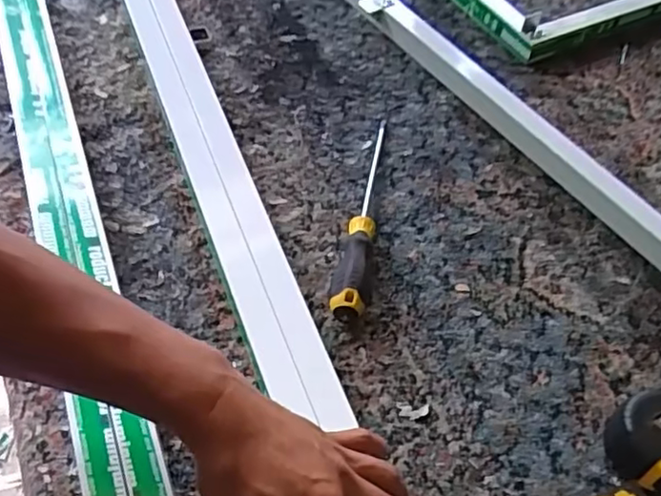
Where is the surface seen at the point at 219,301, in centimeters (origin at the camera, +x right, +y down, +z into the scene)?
(-9.0, 4.7, 49.6)

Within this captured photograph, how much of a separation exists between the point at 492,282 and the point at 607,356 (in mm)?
109

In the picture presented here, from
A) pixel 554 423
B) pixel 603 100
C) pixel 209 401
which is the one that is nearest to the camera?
pixel 209 401

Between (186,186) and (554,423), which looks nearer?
(554,423)

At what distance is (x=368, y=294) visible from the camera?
507 millimetres

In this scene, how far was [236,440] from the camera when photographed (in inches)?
12.59

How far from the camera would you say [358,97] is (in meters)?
0.676

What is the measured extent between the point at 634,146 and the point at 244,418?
52.8 centimetres

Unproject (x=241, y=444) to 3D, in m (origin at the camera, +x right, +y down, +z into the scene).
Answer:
(-0.048, 0.108, 0.319)

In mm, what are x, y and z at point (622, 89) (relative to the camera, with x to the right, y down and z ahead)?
(325, -169, 727)

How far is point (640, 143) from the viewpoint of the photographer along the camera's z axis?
663 millimetres

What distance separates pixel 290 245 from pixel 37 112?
27.5cm

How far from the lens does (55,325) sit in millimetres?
311

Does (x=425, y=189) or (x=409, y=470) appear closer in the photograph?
(x=409, y=470)

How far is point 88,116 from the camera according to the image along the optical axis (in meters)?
0.626

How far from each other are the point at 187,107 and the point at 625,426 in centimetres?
47.4

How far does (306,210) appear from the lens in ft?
1.864

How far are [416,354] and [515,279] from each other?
0.404ft

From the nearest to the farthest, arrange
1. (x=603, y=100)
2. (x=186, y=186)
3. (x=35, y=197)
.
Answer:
(x=35, y=197)
(x=186, y=186)
(x=603, y=100)

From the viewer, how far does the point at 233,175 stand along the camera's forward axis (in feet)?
1.860

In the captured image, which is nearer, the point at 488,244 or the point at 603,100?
the point at 488,244

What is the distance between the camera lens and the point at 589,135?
2.194 ft

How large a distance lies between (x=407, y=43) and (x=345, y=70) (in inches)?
3.64
